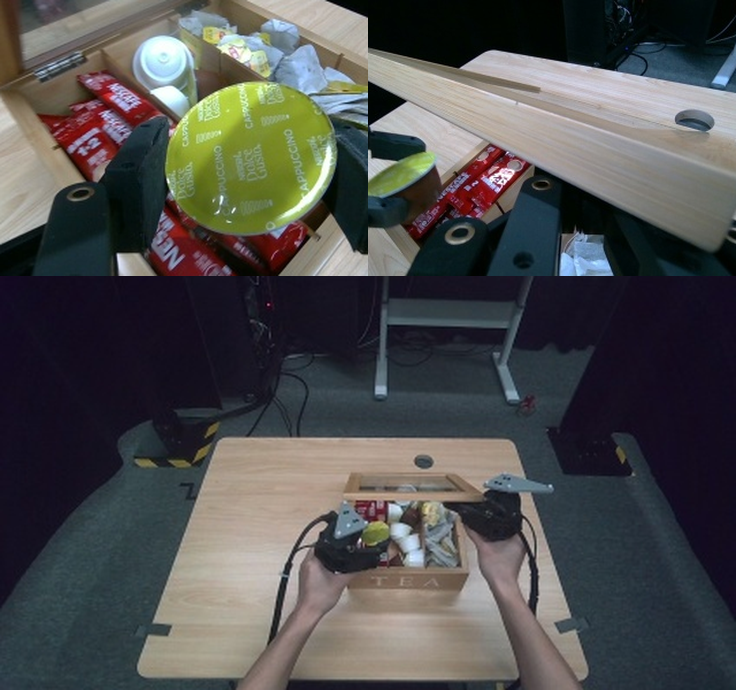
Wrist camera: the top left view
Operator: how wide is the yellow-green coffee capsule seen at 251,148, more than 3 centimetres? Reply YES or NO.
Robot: YES
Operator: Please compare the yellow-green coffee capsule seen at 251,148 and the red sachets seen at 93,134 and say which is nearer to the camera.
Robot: The yellow-green coffee capsule.
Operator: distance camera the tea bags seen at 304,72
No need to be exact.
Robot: 24 centimetres or so.
